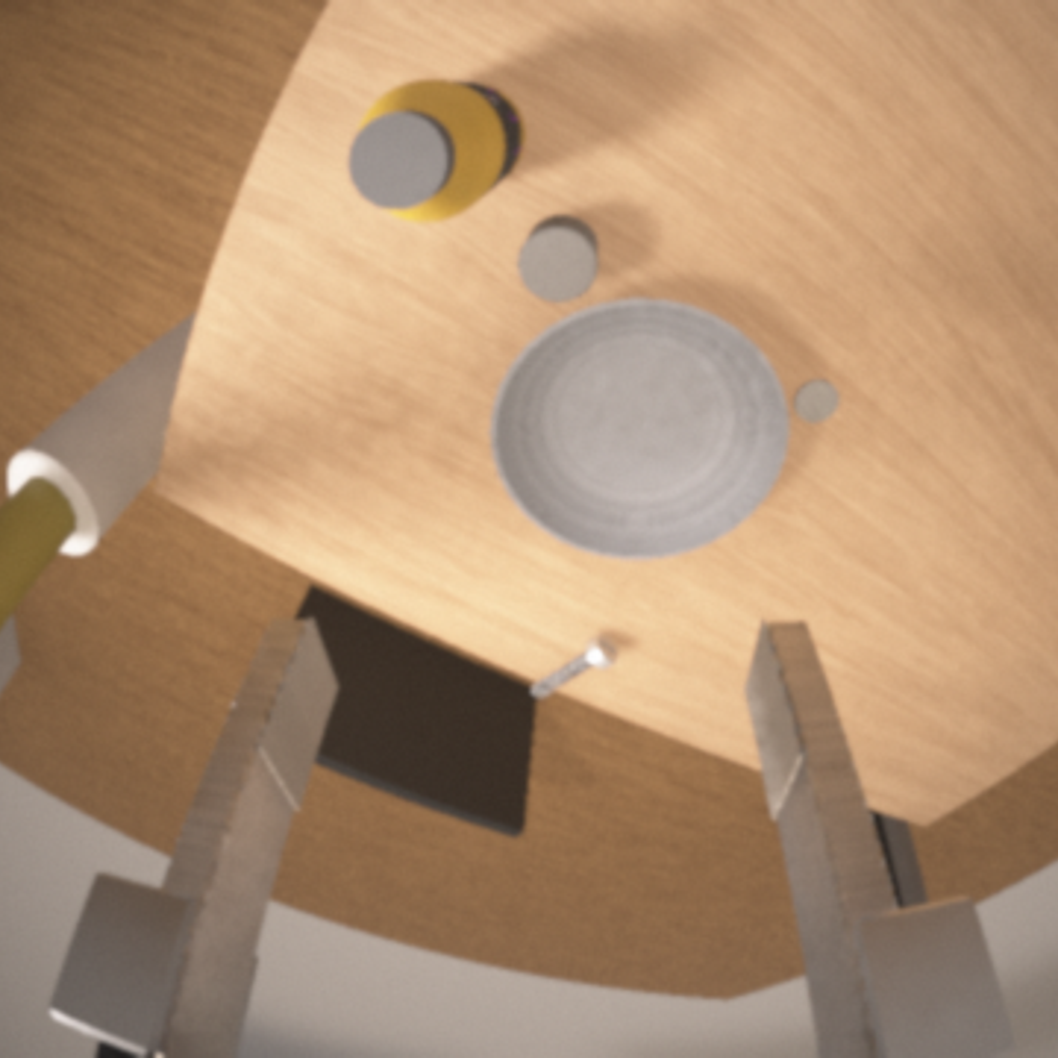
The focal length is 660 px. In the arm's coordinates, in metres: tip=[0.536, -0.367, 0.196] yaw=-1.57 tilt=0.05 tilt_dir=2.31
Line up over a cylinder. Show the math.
Cylinder: pixel (559, 260)
Spot straight below the gripper: (572, 333)
Offset right in the picture ~ -0.004 m
Offset up in the picture ~ 0.038 m
Picture right, in the arm's axes = (cos(yaw), sin(yaw)) = (cos(-1.57), sin(-1.57)) = (0.001, -1.000)
Picture up, in the arm's axes = (-sin(yaw), cos(yaw)) = (1.000, 0.001)
Move = offset right * picture right + offset up * picture up = -0.004 * (0.001, -1.000) + 0.038 * (1.000, 0.001) = (0.038, 0.004) m
New position = tip + move = (0.536, -0.367) + (0.038, 0.004) = (0.574, -0.363) m
Distance to move = sqrt(0.038**2 + 0.004**2) = 0.038 m
Lined up before the move (within 0.02 m)? 0.038 >= 0.02, so no
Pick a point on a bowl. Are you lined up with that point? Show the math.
Bowl: pixel (639, 430)
Spot straight below the gripper: (572, 333)
Offset right in the picture ~ 0.033 m
Offset up in the picture ~ -0.058 m
Picture right, in the arm's axes = (cos(yaw), sin(yaw)) = (cos(-1.57), sin(-1.57)) = (0.001, -1.000)
Picture up, in the arm's axes = (-sin(yaw), cos(yaw)) = (1.000, 0.001)
Move = offset right * picture right + offset up * picture up = 0.033 * (0.001, -1.000) + (-0.058) * (1.000, 0.001) = (-0.058, -0.033) m
New position = tip + move = (0.536, -0.367) + (-0.058, -0.033) = (0.478, -0.400) m
Distance to move = sqrt((-0.058)**2 + (-0.033)**2) = 0.067 m
Lined up (within 0.02 m)? 0.067 >= 0.02, so no
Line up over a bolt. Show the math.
Bolt: pixel (598, 653)
Spot straight below the gripper: (572, 333)
Offset right in the picture ~ 0.014 m
Offset up in the picture ~ -0.210 m
Picture right, in the arm's axes = (cos(yaw), sin(yaw)) = (cos(-1.57), sin(-1.57)) = (0.001, -1.000)
Picture up, in the arm's axes = (-sin(yaw), cos(yaw)) = (1.000, 0.001)
Move = offset right * picture right + offset up * picture up = 0.014 * (0.001, -1.000) + (-0.210) * (1.000, 0.001) = (-0.210, -0.014) m
New position = tip + move = (0.536, -0.367) + (-0.210, -0.014) = (0.326, -0.381) m
Distance to move = sqrt((-0.210)**2 + (-0.014)**2) = 0.210 m
Lined up before the move (within 0.02 m)? 0.210 >= 0.02, so no
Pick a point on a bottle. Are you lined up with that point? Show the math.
Bottle: pixel (427, 154)
Spot straight below the gripper: (572, 333)
Offset right in the picture ~ -0.036 m
Offset up in the picture ~ 0.091 m
Picture right, in the arm's axes = (cos(yaw), sin(yaw)) = (cos(-1.57), sin(-1.57)) = (0.001, -1.000)
Picture up, in the arm's axes = (-sin(yaw), cos(yaw)) = (1.000, 0.001)
Move = offset right * picture right + offset up * picture up = -0.036 * (0.001, -1.000) + 0.091 * (1.000, 0.001) = (0.091, 0.036) m
New position = tip + move = (0.536, -0.367) + (0.091, 0.036) = (0.627, -0.331) m
Distance to move = sqrt(0.091**2 + 0.036**2) = 0.098 m
Lined up (within 0.02 m)? 0.098 >= 0.02, so no
